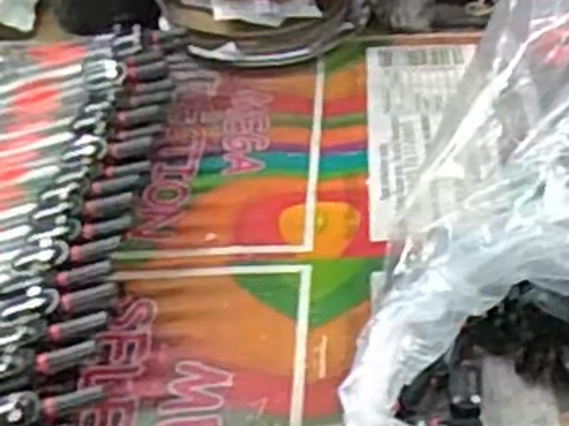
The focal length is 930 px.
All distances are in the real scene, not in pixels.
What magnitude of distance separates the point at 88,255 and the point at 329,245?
0.367 ft

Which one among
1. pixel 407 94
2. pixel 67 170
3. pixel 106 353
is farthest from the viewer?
pixel 407 94

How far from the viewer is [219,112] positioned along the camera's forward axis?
1.824ft

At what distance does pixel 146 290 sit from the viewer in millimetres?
429

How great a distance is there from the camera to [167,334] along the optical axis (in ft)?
1.337

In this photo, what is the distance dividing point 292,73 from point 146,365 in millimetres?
255

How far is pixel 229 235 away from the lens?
459mm

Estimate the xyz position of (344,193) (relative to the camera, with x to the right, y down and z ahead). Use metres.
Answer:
(0.031, -0.010, 0.480)

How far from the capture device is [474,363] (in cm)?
36.3

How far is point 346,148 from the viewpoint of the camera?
0.515m

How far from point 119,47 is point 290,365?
237mm

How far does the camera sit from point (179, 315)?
41.7cm

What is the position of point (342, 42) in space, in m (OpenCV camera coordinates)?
(0.038, -0.110, 0.602)

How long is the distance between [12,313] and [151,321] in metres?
0.067

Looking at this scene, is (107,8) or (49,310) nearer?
(49,310)

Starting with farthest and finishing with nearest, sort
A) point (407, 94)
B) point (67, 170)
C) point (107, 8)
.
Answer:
point (107, 8) → point (407, 94) → point (67, 170)

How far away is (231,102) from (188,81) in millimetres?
36

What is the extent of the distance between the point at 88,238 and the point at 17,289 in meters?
0.036

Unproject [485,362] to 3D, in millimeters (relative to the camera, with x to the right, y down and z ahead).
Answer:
(81, 61, 372)

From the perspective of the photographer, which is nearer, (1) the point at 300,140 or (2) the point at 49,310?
(2) the point at 49,310

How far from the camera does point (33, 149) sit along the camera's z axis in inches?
18.51

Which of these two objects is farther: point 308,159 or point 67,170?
point 308,159

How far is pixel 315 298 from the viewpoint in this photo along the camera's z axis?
1.364 ft
